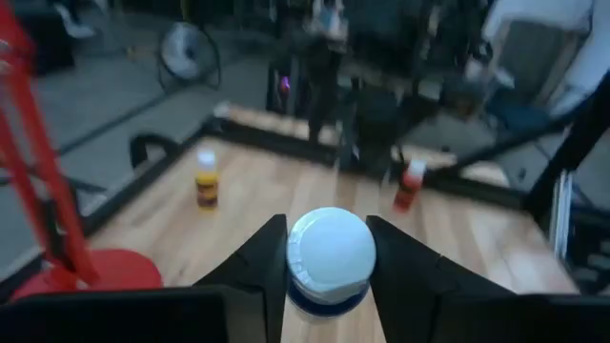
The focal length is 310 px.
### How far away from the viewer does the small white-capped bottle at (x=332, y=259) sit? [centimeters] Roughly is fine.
Around 8 cm.

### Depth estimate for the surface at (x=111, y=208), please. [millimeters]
Around 470 mm.

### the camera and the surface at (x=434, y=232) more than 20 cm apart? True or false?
True.

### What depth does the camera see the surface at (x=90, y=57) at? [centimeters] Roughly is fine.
Around 345 cm.

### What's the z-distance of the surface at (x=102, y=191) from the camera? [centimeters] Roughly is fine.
Around 172 cm.

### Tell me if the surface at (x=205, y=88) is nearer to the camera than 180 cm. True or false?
False.

